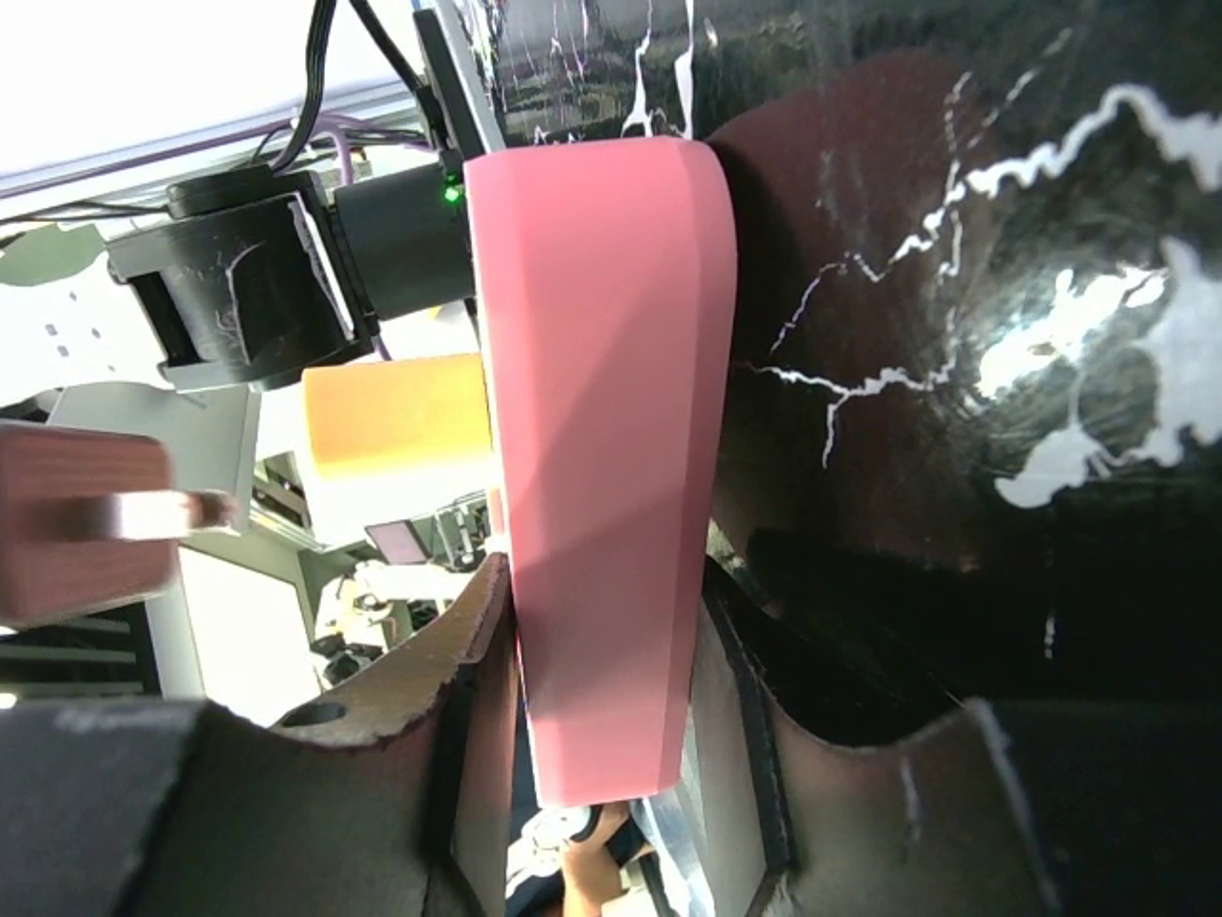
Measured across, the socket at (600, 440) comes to 0.028 m.
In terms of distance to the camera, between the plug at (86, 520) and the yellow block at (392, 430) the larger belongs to the yellow block.
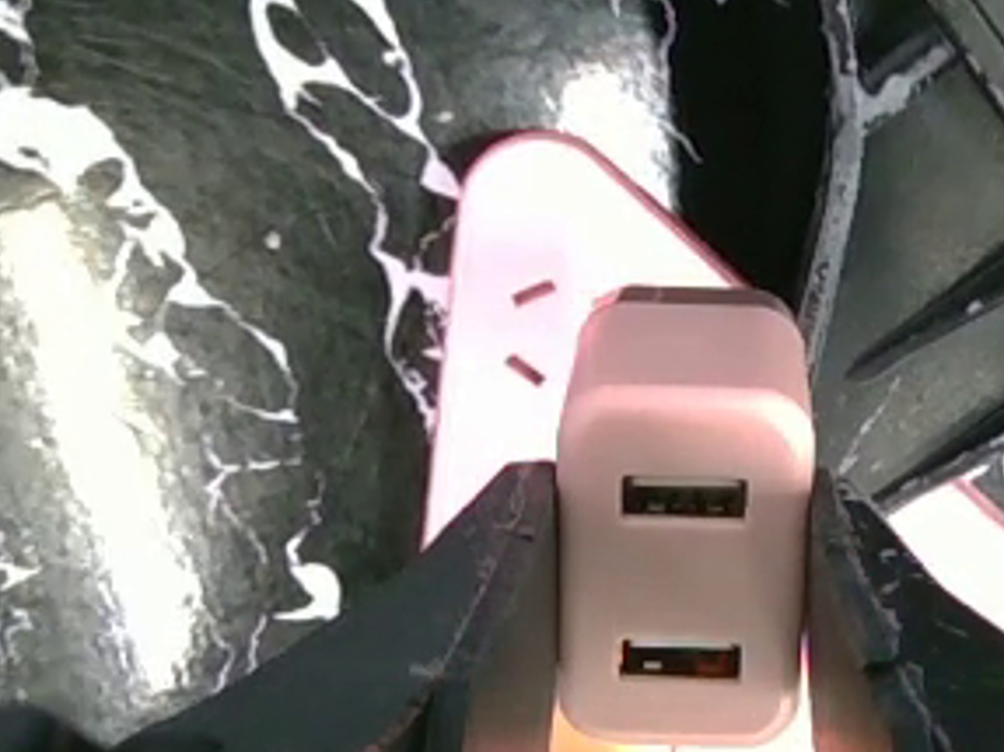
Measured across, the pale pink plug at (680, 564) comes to 0.024 m.
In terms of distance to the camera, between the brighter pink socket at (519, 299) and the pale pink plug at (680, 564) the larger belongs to the brighter pink socket.
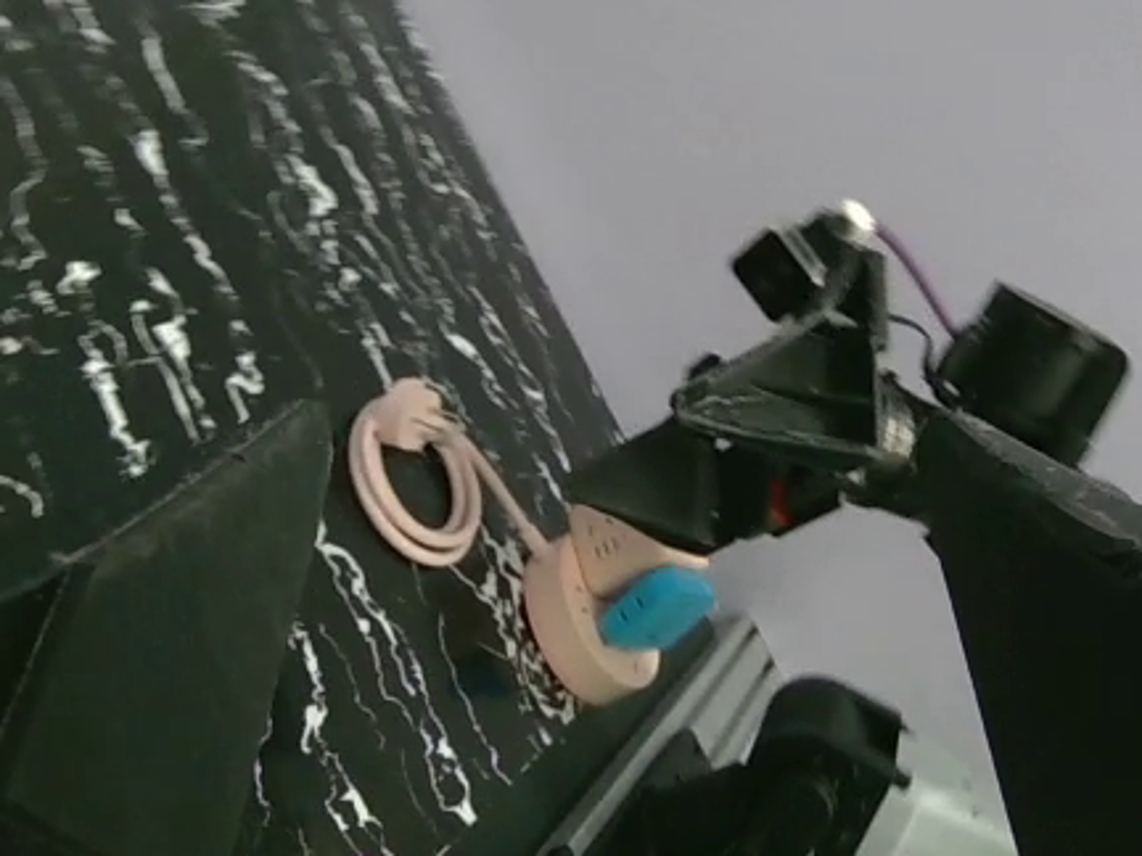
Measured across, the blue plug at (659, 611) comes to 0.065 m.
